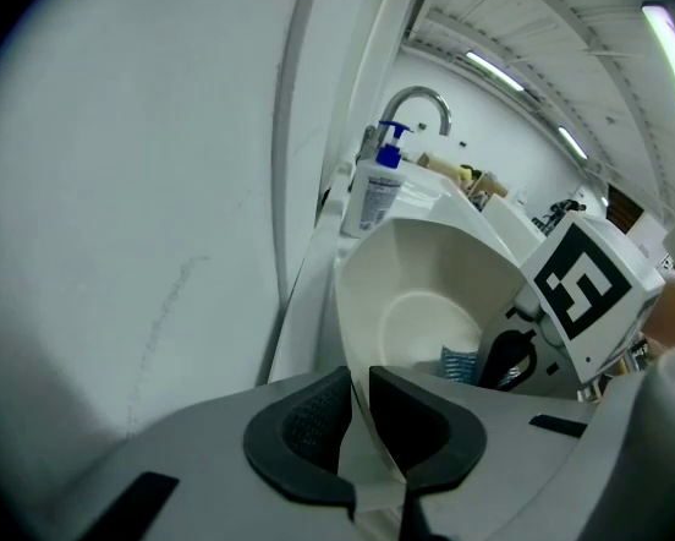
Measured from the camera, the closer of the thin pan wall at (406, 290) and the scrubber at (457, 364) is the scrubber.
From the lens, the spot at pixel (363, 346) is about 17.5 cm away.
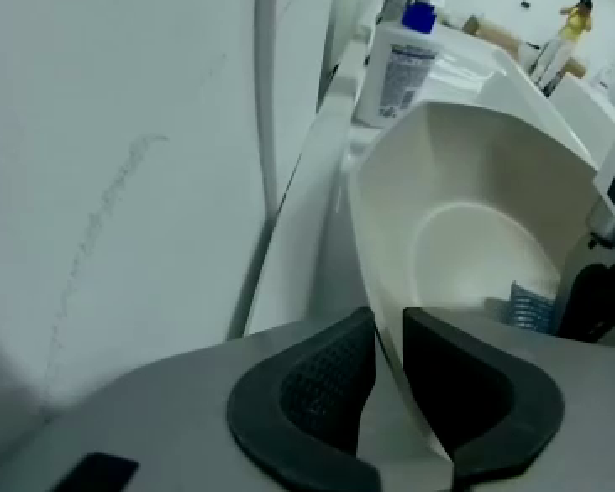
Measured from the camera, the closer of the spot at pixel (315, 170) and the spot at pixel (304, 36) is the spot at pixel (304, 36).
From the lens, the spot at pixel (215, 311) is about 11.2 cm away.
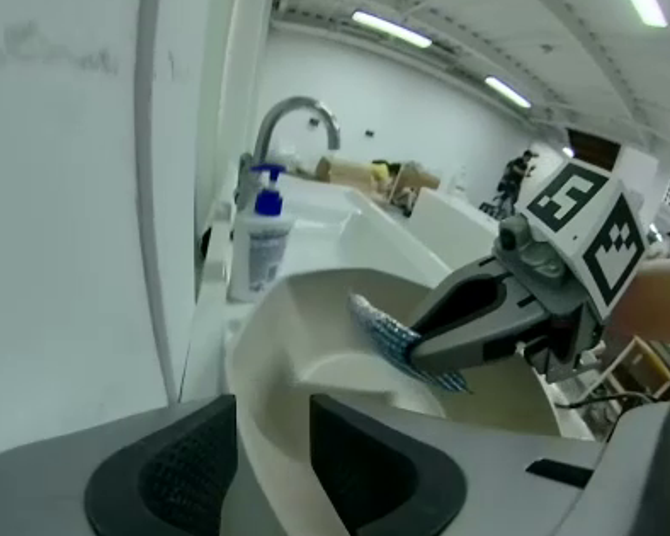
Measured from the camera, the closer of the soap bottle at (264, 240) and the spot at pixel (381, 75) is the soap bottle at (264, 240).
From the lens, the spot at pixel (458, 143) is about 486.6 cm away.
